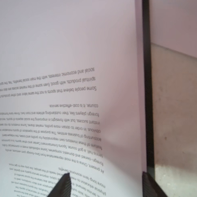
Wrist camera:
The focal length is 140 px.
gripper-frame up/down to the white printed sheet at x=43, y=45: 77 mm up
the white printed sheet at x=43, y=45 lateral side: left
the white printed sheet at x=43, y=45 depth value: 117 mm
